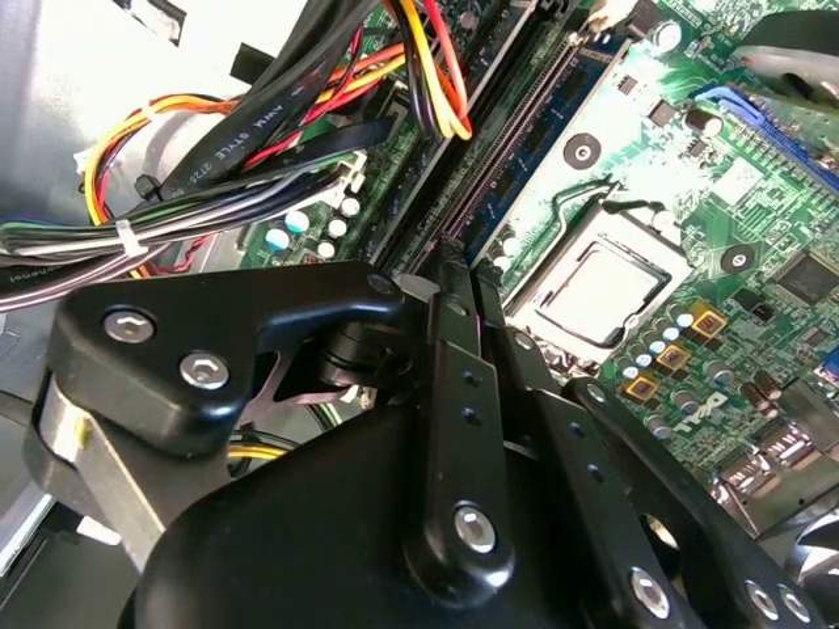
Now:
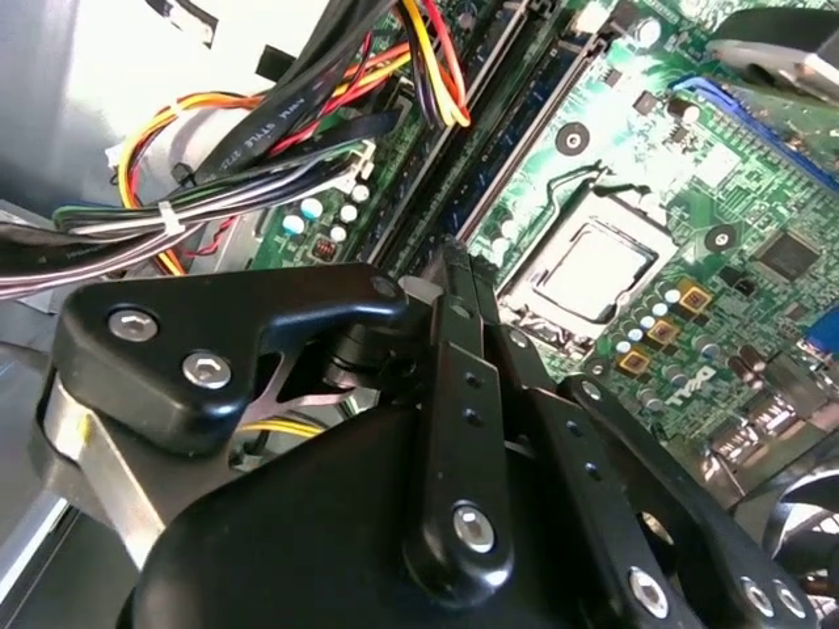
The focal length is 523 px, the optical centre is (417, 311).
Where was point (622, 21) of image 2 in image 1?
[640, 24]
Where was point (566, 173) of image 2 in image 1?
[574, 187]
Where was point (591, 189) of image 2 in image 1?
[601, 205]
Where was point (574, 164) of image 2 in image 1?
[583, 178]
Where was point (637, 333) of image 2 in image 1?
[646, 358]
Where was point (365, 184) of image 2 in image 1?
[355, 197]
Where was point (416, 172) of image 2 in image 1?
[411, 186]
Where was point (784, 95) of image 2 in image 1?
[819, 107]
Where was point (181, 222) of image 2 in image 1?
[142, 243]
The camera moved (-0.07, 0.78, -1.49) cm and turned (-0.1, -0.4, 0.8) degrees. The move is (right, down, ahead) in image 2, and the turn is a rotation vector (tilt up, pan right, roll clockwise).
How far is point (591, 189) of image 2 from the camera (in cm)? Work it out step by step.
Same point in image 1: (601, 205)
Lens distortion: small
Corrected for the turn = (601, 205) rotated by (0.1, 0.4, -0.8) degrees = (604, 201)
Parallax in x = 604 - 591 = 13 px
Pixels from centre = 604 - 417 = 187 px
Depth = (focal length * move right - pixels from centre * move ahead) / parallax = (523 * (-0.07) - 187 * (-1.49)) / 13 = (-36.61 - (-278.63)) / 13 = 242.02 / 13 = 18.6 cm
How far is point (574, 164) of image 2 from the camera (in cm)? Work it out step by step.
Same point in image 1: (583, 178)
Lens distortion: small
Corrected for the turn = (583, 178) rotated by (0.1, 0.4, -0.8) degrees = (585, 174)
Parallax in x = 585 - 574 = 11 px
Pixels from centre = 585 - 417 = 168 px
Depth = (focal length * move right - pixels from centre * move ahead) / parallax = (523 * (-0.07) - 168 * (-1.49)) / 11 = (-36.61 - (-250.32)) / 11 = 213.71 / 11 = 19.4 cm
